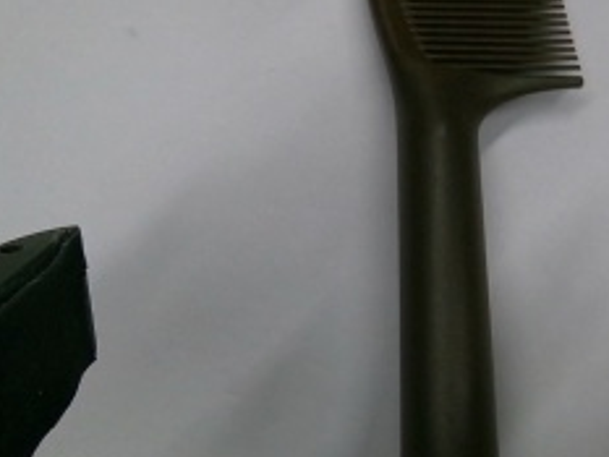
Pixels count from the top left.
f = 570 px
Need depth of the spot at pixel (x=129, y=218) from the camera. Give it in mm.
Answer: approx. 140 mm
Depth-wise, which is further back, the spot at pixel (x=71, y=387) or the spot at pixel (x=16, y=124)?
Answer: the spot at pixel (x=16, y=124)
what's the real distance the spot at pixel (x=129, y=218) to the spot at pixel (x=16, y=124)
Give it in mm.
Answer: approx. 44 mm
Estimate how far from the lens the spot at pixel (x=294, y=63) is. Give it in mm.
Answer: approx. 148 mm
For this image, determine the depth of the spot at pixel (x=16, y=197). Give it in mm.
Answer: approx. 146 mm
